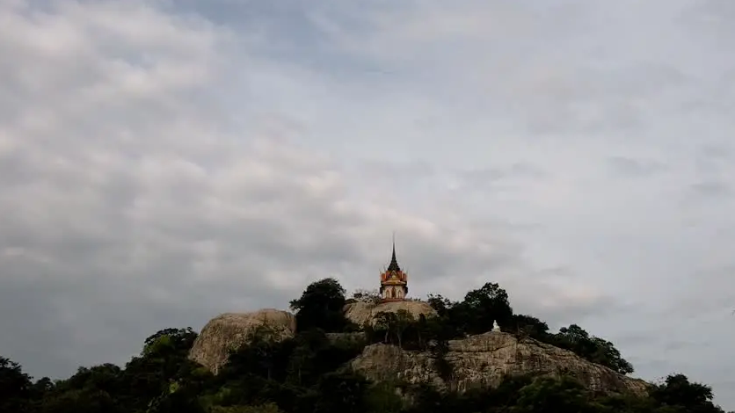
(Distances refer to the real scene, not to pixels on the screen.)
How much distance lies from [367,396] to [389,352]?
11.1 m

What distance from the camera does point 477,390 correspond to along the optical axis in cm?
6600

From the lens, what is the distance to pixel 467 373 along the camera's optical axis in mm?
71839

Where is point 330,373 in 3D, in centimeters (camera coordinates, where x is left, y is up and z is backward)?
(286, -1305, -6610)

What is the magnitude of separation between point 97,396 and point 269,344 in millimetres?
38746

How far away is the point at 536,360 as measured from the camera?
71263 mm

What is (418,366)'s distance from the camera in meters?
72.5

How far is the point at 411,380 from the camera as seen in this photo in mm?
70931

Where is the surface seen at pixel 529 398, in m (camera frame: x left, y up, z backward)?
(-5.63, -6.67, -28.74)

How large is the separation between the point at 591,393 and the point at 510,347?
1518 cm

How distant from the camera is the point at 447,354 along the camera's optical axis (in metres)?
75.2

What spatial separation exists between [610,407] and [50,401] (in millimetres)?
25779

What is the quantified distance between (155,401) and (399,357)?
2002 inches

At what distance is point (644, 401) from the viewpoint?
53339 millimetres

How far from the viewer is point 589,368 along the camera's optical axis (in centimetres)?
7017

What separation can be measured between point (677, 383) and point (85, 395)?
3762cm

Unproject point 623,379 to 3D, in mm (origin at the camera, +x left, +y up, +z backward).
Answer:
(-22305, -15072, -71427)

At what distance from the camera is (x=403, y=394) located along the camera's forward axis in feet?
222
